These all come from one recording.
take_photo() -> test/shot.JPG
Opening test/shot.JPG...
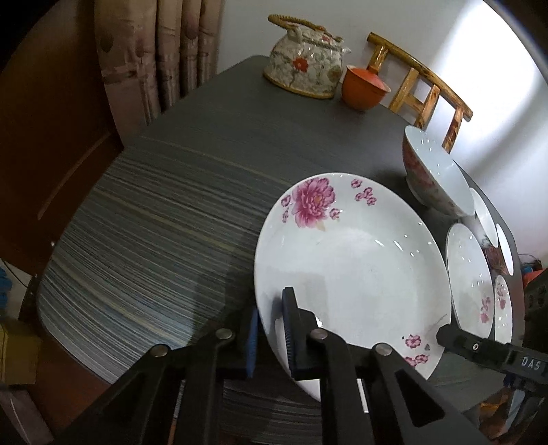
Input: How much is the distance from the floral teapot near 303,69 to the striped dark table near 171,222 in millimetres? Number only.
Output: 290
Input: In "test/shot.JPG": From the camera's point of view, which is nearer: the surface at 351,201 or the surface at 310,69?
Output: surface at 351,201
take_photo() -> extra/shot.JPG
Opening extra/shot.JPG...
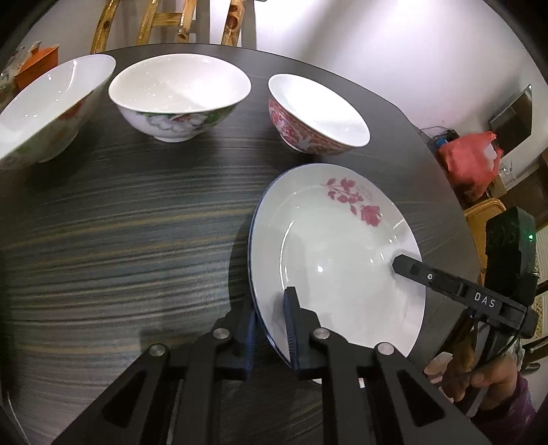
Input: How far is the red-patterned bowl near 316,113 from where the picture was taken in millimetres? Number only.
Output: 207
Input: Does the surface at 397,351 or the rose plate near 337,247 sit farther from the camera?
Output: rose plate near 337,247
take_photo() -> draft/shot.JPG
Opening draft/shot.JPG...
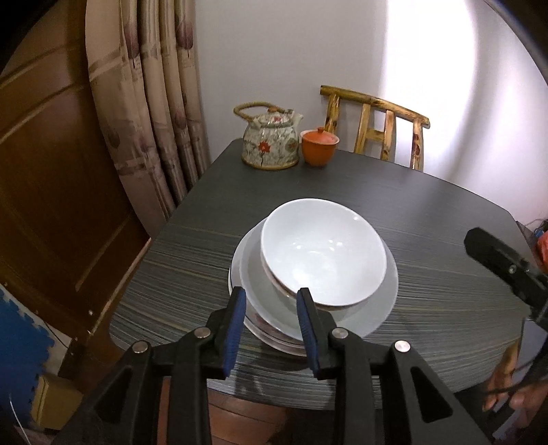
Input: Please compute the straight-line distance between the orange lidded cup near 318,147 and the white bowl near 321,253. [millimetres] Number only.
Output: 309
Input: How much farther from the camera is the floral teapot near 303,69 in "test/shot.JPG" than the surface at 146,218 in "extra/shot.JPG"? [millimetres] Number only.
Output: 117
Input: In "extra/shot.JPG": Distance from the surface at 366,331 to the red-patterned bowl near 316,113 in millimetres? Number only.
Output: 227
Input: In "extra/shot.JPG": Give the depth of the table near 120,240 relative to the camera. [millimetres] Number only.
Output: 111
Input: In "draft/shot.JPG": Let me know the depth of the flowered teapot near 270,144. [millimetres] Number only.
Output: 406
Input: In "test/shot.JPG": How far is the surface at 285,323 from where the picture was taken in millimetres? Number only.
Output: 96
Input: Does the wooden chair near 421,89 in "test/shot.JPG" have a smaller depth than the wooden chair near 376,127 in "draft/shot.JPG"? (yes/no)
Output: Yes
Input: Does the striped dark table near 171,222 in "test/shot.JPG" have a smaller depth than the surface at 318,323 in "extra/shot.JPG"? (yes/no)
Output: No
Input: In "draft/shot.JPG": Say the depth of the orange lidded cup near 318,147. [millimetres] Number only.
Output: 415
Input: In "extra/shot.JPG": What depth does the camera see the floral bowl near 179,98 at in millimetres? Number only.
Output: 150
